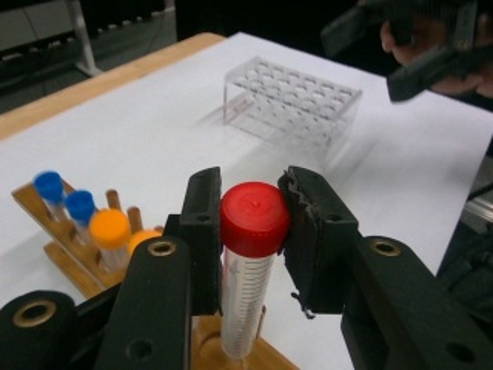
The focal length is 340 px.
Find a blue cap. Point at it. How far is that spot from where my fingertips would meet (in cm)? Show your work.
Where the fingertips would meet: at (250, 207), depth ≈ 11.4 cm
Blue cap: at (48, 182), depth ≈ 21.3 cm
Ahead = object depth - fingertip depth = 21.3 - 11.4 = 9.9 cm
Right of the fingertips ≈ -12.0 cm
Down from the fingertips ≈ -0.9 cm
Distance = sqrt(ahead^2 + right^2 + down^2) = sqrt(9.9^2 + (-12.0)^2 + (-0.9)^2) = 15.6 cm
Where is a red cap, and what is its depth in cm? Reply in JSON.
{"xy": [254, 215], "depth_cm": 9.2}
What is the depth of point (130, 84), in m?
0.557
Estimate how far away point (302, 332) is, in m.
0.266
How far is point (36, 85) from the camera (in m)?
1.774
